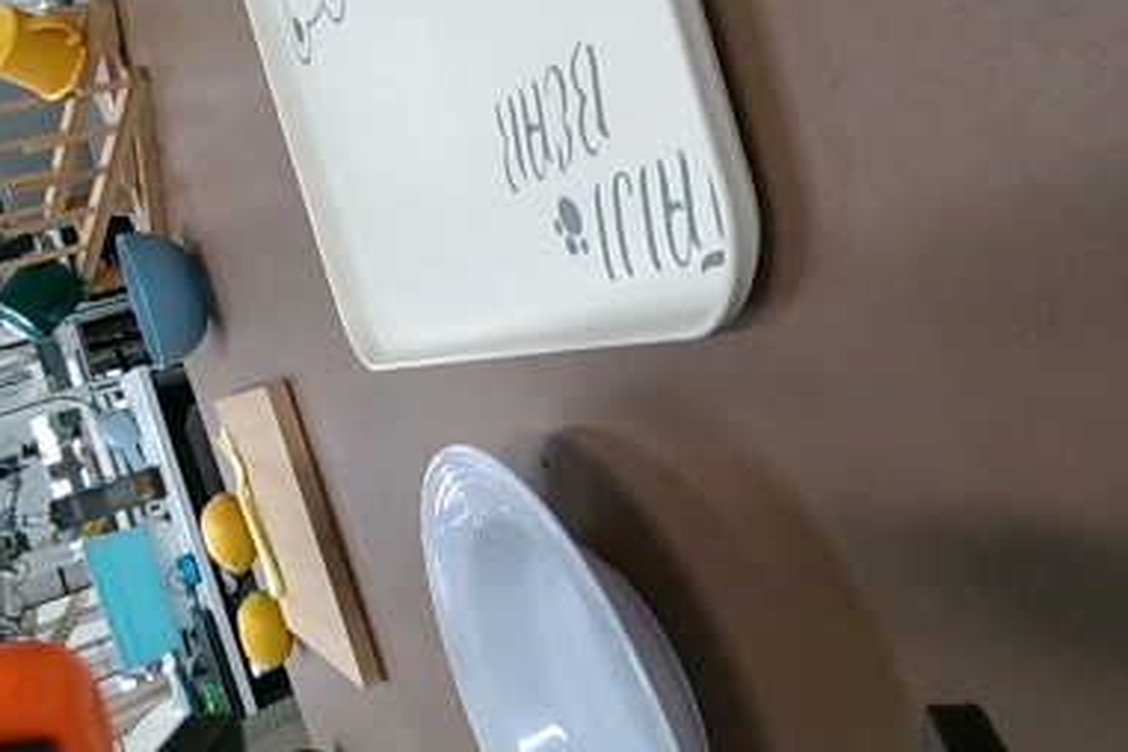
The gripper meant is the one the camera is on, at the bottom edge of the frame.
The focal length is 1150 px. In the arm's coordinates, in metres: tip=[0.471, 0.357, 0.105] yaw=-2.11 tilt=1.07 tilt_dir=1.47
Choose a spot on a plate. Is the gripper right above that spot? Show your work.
Plate: at (575, 694)
Where the gripper would land: (1087, 478)
Error right in the picture ≈ -0.200 m
Error up in the picture ≈ -0.231 m
Picture right, in the arm's axes = (cos(yaw), sin(yaw)) = (cos(-2.11), sin(-2.11)) = (-0.513, -0.858)
Picture up, in the arm's axes = (-sin(yaw), cos(yaw)) = (0.858, -0.513)
Move = error right · picture right + error up · picture up = -0.200 · (-0.513, -0.858) + (-0.231) · (0.858, -0.513) = (-0.096, 0.290) m
New position = tip + move = (0.471, 0.357) + (-0.096, 0.290) = (0.375, 0.647) m
Length of the move = √((-0.096)² + 0.290²) = 0.305 m
Lined up (within 0.02 m)? 0.305 ≥ 0.02, so no
